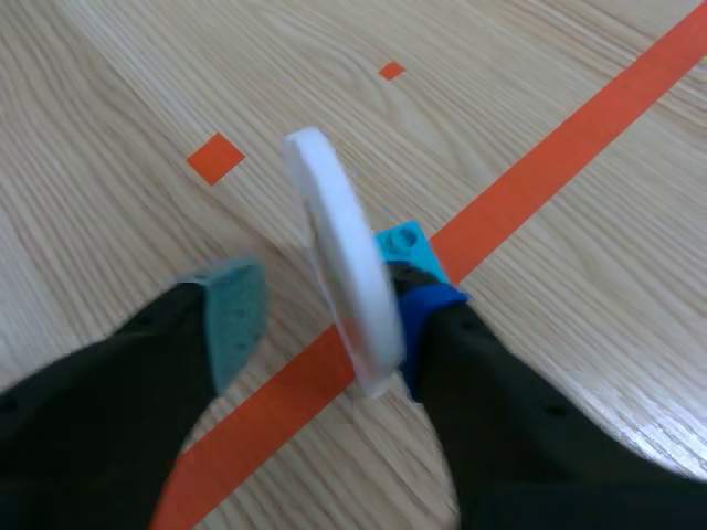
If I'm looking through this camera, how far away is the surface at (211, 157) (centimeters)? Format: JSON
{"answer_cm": 18.8}
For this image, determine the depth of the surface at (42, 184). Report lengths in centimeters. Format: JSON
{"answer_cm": 18.8}
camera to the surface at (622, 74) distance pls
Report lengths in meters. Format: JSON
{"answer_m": 0.191}
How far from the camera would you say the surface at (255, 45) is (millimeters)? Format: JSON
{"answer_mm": 214}
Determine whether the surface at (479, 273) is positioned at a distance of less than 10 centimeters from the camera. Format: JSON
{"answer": false}
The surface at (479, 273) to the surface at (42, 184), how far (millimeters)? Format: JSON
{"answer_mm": 190}
